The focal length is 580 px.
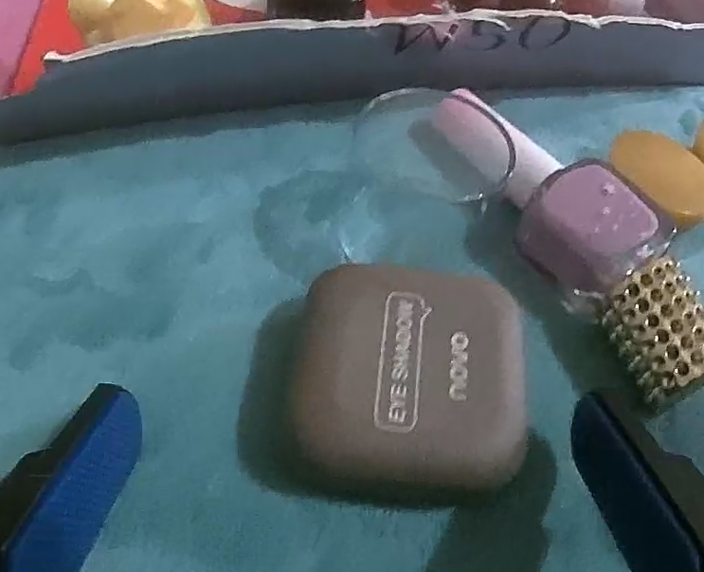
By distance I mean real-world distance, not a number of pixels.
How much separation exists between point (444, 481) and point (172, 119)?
0.433ft

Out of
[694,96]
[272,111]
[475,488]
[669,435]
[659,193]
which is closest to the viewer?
[475,488]

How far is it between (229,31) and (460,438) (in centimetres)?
10.9

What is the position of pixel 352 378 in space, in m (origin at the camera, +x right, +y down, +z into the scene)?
(0.000, 0.018, 0.110)

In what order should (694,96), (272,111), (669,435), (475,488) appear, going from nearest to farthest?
(475,488)
(669,435)
(272,111)
(694,96)

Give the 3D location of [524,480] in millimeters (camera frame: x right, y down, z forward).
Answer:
(37, 43, 119)

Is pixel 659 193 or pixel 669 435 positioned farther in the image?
pixel 659 193

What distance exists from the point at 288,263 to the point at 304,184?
2.7 centimetres

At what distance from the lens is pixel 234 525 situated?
0.11m

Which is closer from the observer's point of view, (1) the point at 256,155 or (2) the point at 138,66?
(2) the point at 138,66

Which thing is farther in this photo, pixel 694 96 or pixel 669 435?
pixel 694 96

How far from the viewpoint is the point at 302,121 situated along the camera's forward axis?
174 mm

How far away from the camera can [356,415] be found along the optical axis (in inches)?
4.17

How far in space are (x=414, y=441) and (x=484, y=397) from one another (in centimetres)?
1.7

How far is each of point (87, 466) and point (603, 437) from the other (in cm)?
9.2

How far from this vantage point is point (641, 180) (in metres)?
0.15

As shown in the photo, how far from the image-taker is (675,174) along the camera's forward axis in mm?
154

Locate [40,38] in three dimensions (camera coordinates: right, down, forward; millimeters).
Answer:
(-121, -93, 188)

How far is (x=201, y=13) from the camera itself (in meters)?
0.14

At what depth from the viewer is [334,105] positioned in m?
0.18

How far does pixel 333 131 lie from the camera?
0.569 feet

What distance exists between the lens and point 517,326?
0.12 metres

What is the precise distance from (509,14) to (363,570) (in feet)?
0.49
